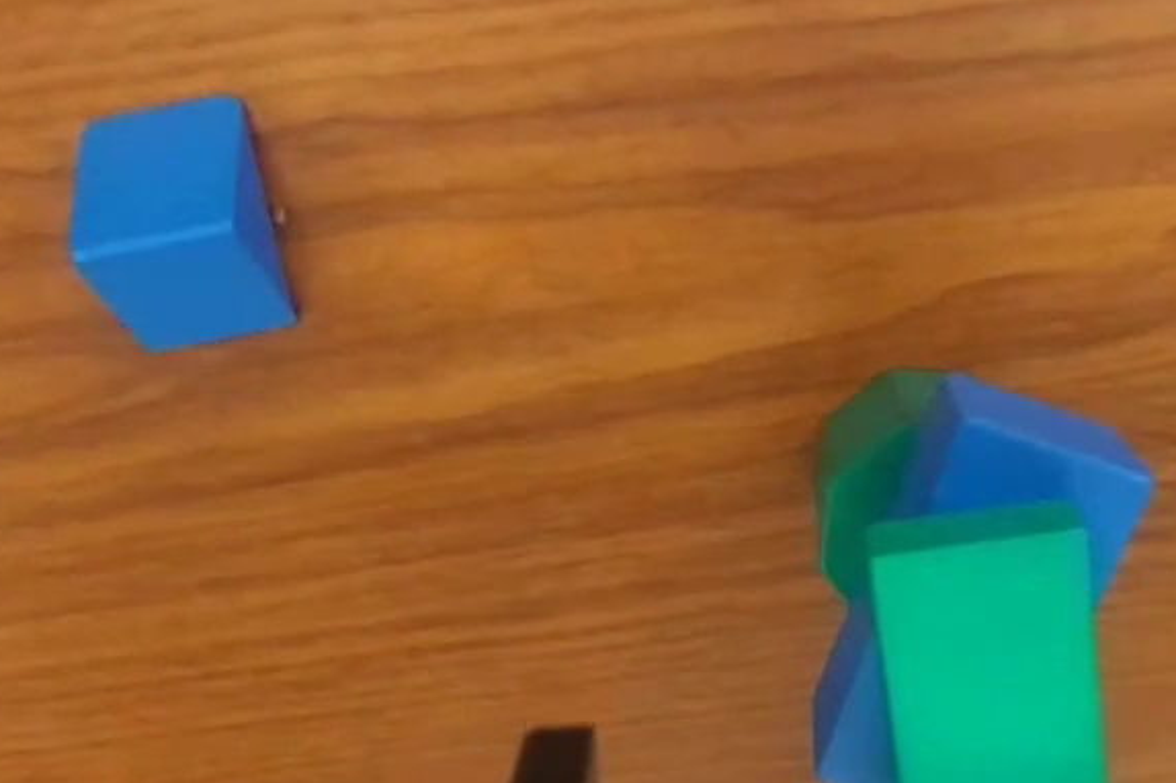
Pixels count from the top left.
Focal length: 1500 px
Question: Does a push to the left in the image carry the green block @ (978, 572) toward or away from the blue block @ (177, 255)?
Answer: Toward

Question: Would the horizontal pixel coordinate of the centre be smaller than that of the blue block @ (177, 255)?
Answer: No

Question: After turning the picture upside down, would the green block @ (978, 572) end up nearer the bottom edge than the blue block @ (177, 255)?
Answer: No

Question: Pushing the green block @ (978, 572) rightward: does that bring it nearer the image centre?
Answer: No

